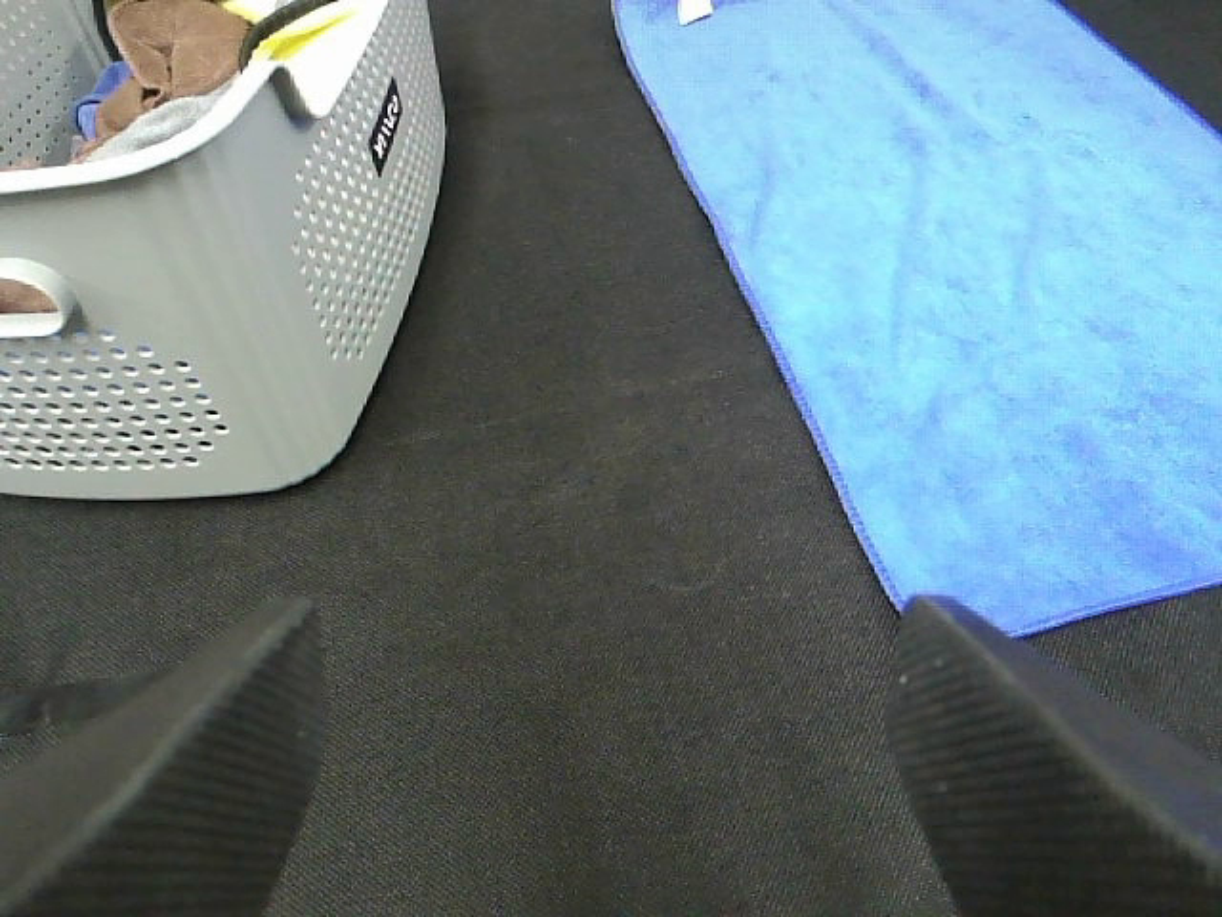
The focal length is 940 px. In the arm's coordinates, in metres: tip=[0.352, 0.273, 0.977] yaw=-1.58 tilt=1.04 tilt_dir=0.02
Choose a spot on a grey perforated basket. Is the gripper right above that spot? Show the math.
Grey perforated basket: pixel (212, 325)
Going straight down, the gripper lands: below the image
Gap right in the image ≈ -0.154 m
Gap up in the image ≈ 0.202 m
Image right, in the arm's axes = (cos(yaw), sin(yaw)) = (cos(-1.58), sin(-1.58)) = (-0.009, -1.000)
Image up, in the arm's axes = (-sin(yaw), cos(yaw)) = (1.000, -0.009)
Move = gap right × image right + gap up × image up = -0.154 × (-0.009, -1.000) + 0.202 × (1.000, -0.009) = (0.203, 0.152) m
New position = tip + move = (0.352, 0.273) + (0.203, 0.152) = (0.555, 0.425) m
Distance to move = √(0.203² + 0.152²) = 0.254 m
Lined up (within 0.02 m)? 0.254 ≥ 0.02, so no
